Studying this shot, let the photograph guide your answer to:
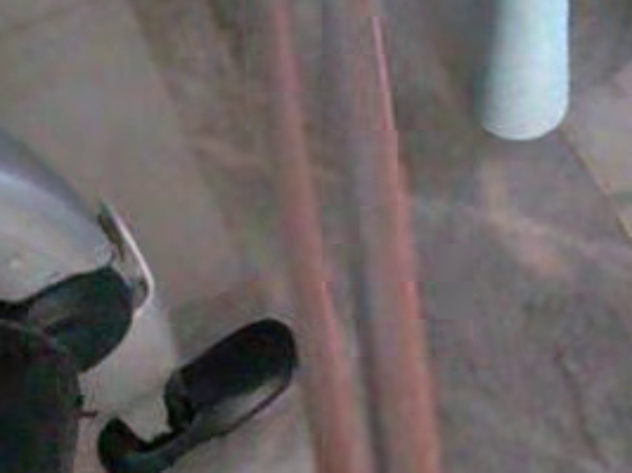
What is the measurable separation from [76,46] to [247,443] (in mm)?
448

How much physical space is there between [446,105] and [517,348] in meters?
0.240

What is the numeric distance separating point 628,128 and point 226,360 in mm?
405

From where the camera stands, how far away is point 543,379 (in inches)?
30.36

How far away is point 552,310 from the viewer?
2.602 ft

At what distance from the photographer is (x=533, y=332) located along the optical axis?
0.789 metres

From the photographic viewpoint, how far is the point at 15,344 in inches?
3.63

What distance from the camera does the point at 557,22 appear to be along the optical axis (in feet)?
2.508

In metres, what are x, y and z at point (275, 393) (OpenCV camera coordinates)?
(-0.034, 0.131, 0.785)

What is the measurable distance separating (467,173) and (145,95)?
32.2 cm

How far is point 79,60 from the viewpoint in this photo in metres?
0.972

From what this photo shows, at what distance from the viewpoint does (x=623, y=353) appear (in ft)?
2.524

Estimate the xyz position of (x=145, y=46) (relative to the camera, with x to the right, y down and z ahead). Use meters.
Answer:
(-0.169, -0.186, 0.966)

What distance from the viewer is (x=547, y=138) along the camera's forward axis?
0.857 meters

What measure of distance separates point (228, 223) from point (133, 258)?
0.360 metres

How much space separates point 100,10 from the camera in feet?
3.255

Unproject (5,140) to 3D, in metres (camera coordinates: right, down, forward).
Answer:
(-0.133, -0.040, 0.414)

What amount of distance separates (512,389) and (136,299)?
0.378 meters
